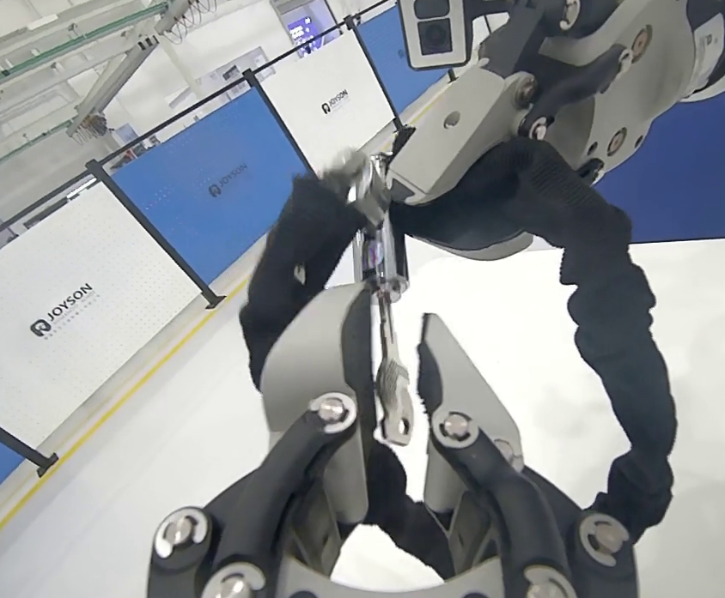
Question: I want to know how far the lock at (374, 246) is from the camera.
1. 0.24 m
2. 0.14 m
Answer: 2

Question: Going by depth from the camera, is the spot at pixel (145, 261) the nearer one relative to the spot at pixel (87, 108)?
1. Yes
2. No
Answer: 1

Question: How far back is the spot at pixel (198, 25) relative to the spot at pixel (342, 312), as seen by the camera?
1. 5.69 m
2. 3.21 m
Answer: 1

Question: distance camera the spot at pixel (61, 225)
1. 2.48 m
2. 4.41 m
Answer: 1

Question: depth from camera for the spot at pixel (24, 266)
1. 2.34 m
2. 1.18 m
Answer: 1

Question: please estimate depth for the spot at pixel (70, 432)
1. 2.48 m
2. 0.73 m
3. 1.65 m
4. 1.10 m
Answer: 1

